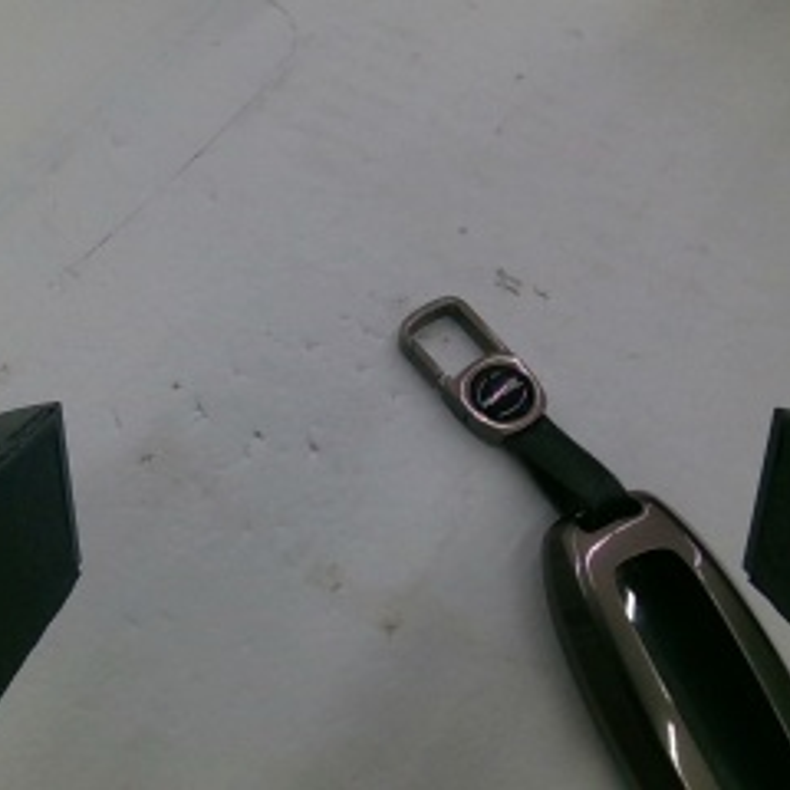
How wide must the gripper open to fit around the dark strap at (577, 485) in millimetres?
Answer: 13 mm
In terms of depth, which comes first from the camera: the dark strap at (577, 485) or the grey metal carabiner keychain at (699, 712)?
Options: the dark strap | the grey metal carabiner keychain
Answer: the grey metal carabiner keychain
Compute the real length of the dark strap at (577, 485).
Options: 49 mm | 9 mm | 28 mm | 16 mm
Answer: 28 mm
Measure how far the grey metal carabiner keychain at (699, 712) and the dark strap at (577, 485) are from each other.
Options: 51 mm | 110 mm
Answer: 51 mm
